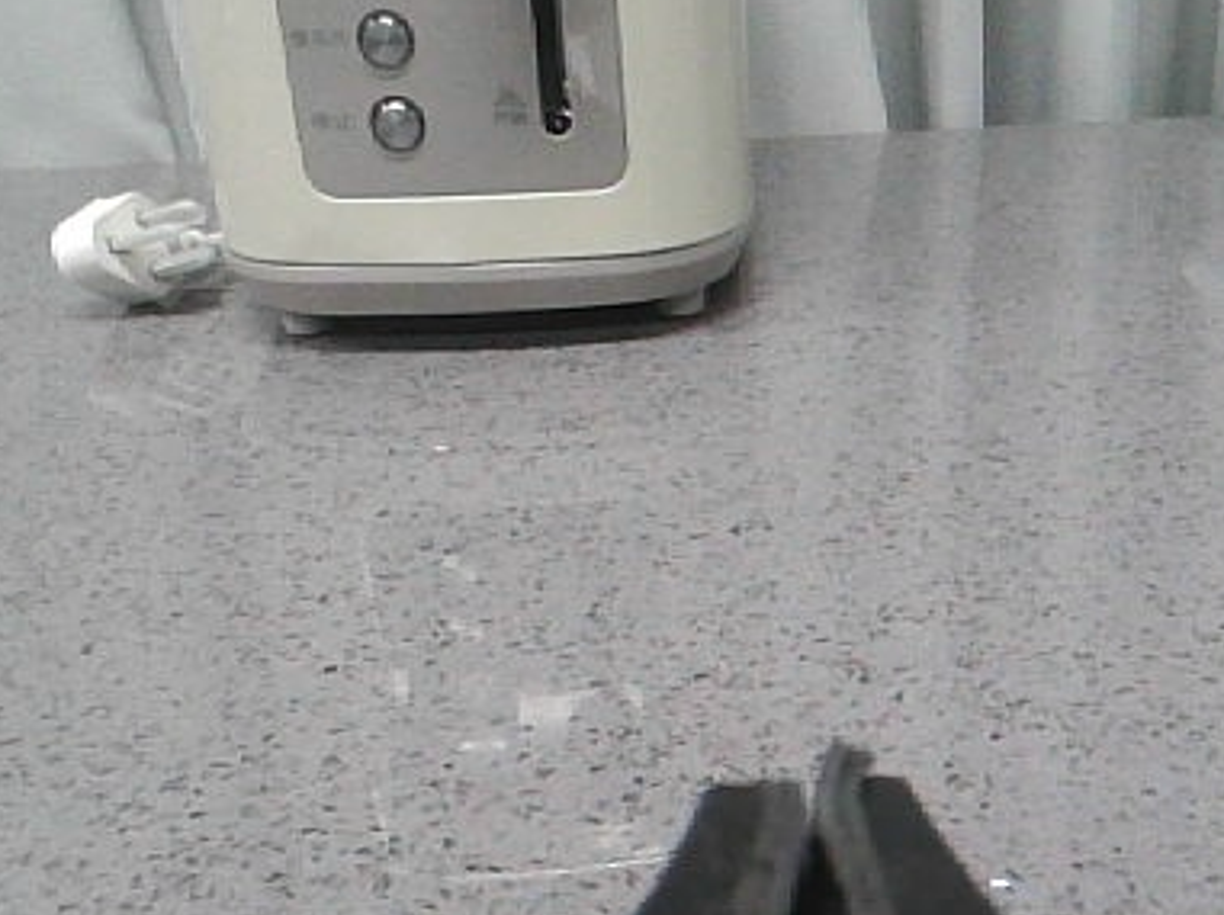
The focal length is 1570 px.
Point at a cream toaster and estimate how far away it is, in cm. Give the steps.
Pixel: (483, 62)
Endpoints: (182, 78), (743, 54)
Size in pixels = √((743 − 182)² + (78 − 54)²) = 562 px
Real size ≈ 14.7 cm
Depth = focal length × real size / size in pixels = 1570 × 14.7 / 562 = 41.1 cm
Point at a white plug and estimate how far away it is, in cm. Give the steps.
Pixel: (130, 248)
Endpoints: (136, 194), (136, 309)
Size in pixels = 309 − 194 = 115 px
Real size ≈ 3.4 cm
Depth = focal length × real size / size in pixels = 1570 × 3.4 / 115 = 46.4 cm
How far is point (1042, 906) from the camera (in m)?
0.22
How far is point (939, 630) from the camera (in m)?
0.29
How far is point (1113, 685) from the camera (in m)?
0.28
